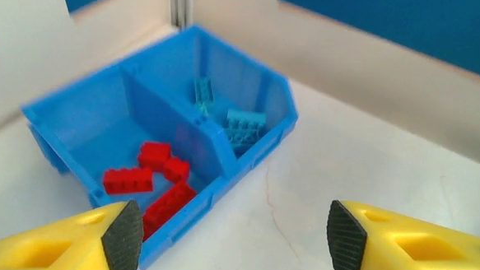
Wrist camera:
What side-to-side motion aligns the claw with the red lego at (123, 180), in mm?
Left 144 mm.
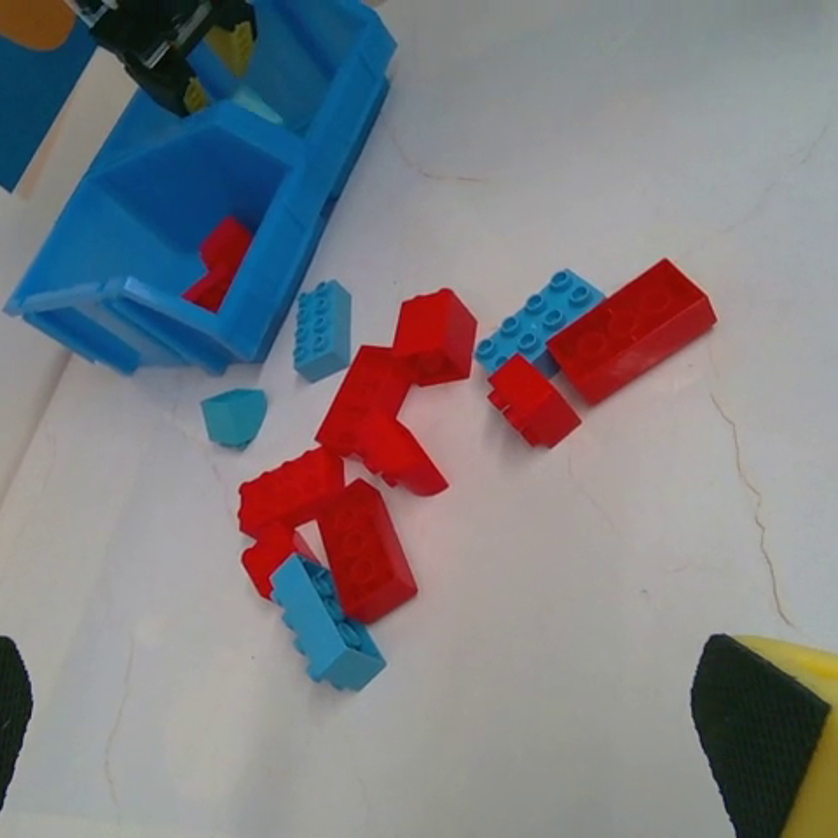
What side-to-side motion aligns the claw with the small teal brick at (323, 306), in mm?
Left 19 mm.
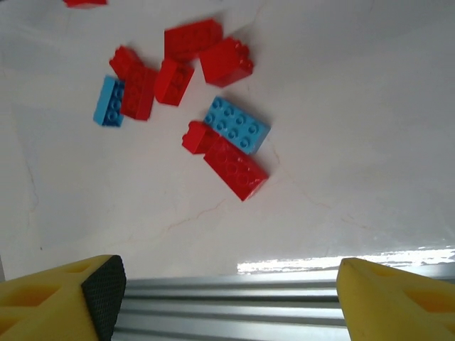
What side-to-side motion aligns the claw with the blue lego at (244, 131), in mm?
Right 14 mm.
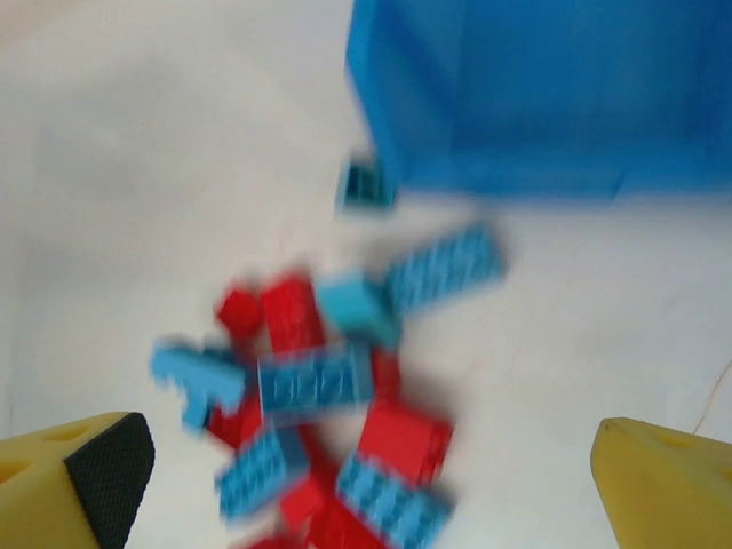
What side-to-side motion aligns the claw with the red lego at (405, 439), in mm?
Right 20 mm.
